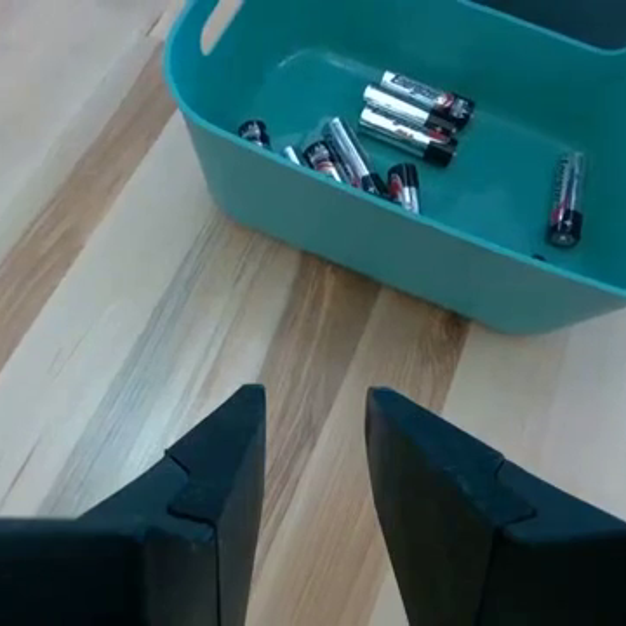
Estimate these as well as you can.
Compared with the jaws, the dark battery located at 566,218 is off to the right.
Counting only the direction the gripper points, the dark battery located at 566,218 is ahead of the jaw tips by 6.4 inches.
